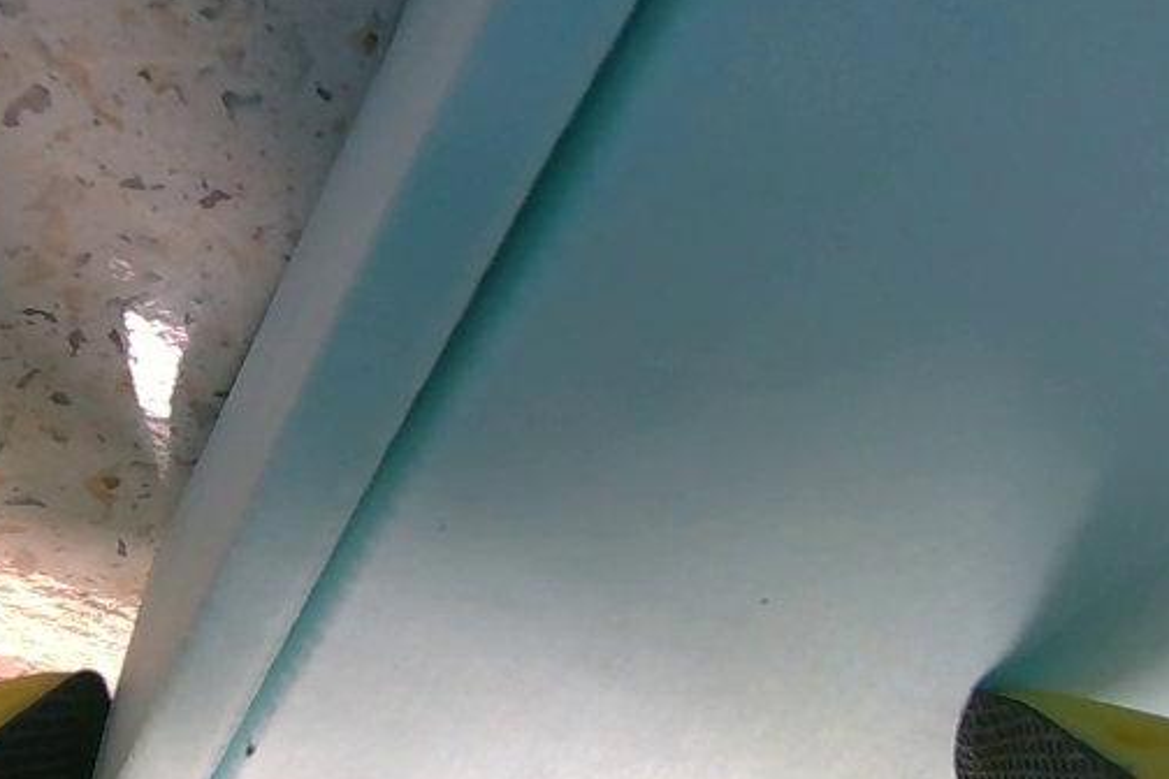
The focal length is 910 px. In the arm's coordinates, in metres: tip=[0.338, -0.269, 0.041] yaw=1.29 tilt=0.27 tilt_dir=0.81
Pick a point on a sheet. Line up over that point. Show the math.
Sheet: at (710, 418)
Where the gripper would land: (536, 724)
Error right in the picture ≈ 0.012 m
Error up in the picture ≈ 0.041 m
Picture right, in the arm's axes = (cos(yaw), sin(yaw)) = (cos(1.29), sin(1.29)) = (0.277, 0.961)
Picture up, in the arm's axes = (-sin(yaw), cos(yaw)) = (-0.961, 0.277)
Move = error right × picture right + error up × picture up = 0.012 × (0.277, 0.961) + 0.041 × (-0.961, 0.277) = (-0.036, 0.023) m
Goal = tip + move = (0.338, -0.269) + (-0.036, 0.023) = (0.302, -0.246) m
Distance to move = √((-0.036)² + 0.023²) = 0.043 m
Lined up before the move (within 0.02 m)? 0.043 ≥ 0.02, so no
